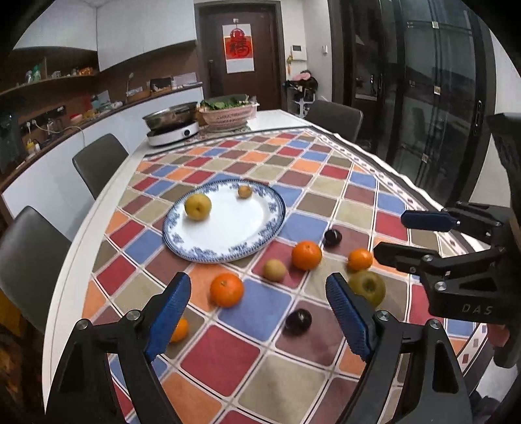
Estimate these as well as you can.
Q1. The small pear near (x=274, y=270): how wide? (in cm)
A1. 3.0 cm

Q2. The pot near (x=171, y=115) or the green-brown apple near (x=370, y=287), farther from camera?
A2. the pot

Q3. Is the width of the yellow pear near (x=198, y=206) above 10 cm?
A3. no

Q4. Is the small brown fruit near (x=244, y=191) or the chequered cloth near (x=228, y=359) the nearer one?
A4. the chequered cloth

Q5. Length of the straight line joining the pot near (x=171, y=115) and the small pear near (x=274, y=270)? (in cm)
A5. 75.1 cm

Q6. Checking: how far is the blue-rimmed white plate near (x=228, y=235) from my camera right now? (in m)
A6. 0.316 m

